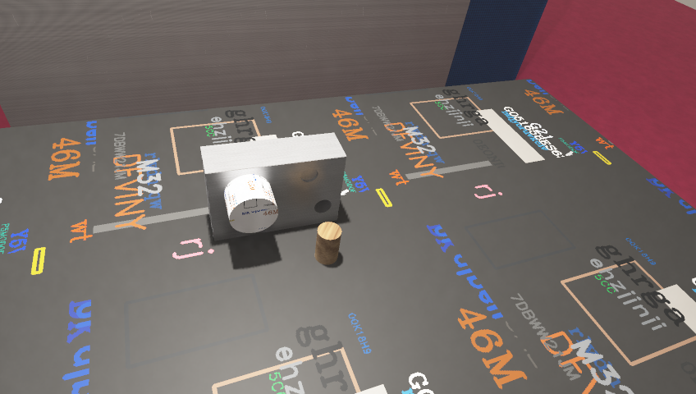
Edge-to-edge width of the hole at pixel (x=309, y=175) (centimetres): 2
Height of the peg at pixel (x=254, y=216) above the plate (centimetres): 3
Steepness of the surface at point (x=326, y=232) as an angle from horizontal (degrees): 0
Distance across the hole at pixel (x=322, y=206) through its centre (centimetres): 2
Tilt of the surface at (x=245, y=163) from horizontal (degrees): 1
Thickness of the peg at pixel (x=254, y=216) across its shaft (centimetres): 5
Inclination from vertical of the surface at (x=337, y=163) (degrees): 0
